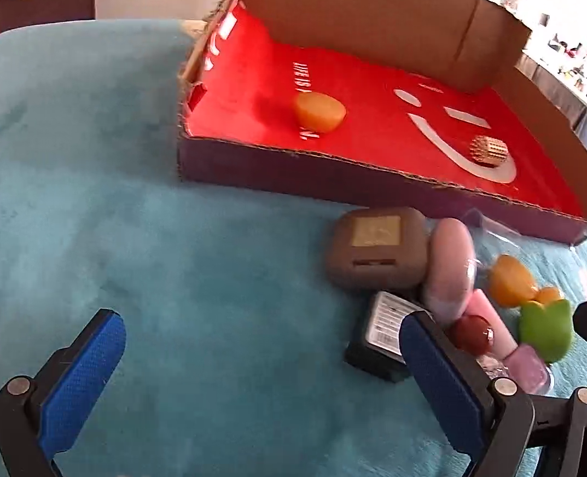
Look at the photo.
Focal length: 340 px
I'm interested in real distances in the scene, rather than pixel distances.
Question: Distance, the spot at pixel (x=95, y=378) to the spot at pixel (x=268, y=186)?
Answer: 13.7 cm

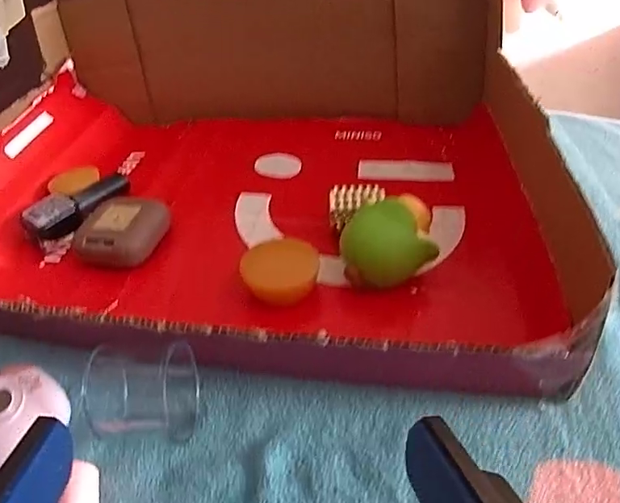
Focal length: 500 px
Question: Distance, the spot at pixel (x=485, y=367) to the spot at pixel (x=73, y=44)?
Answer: 41.0 cm

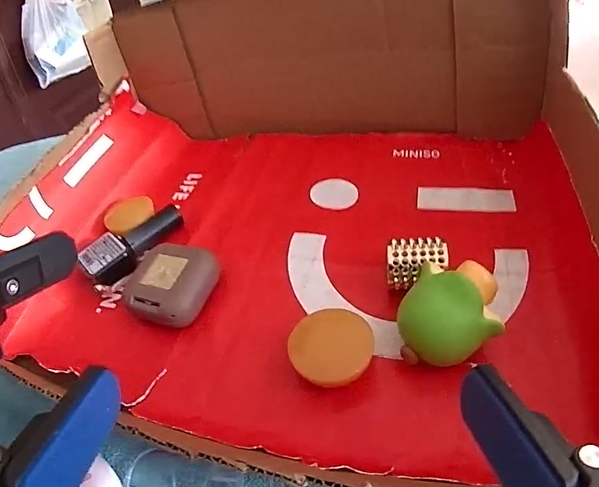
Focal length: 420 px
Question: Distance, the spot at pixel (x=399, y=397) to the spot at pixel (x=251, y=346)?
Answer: 7.6 cm

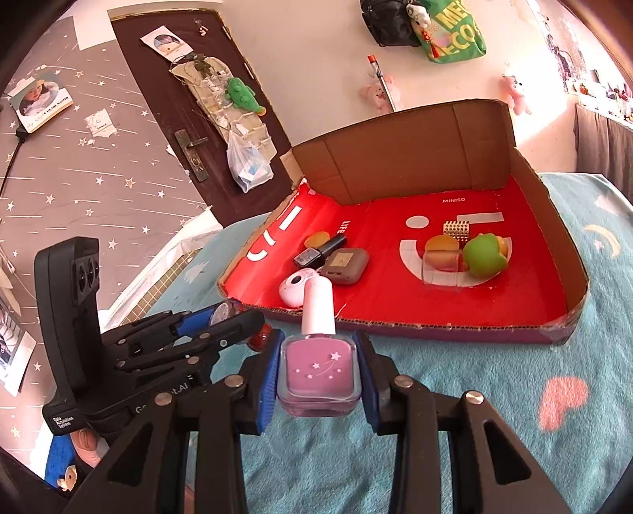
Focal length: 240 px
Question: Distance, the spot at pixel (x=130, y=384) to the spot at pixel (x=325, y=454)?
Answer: 14.2 cm

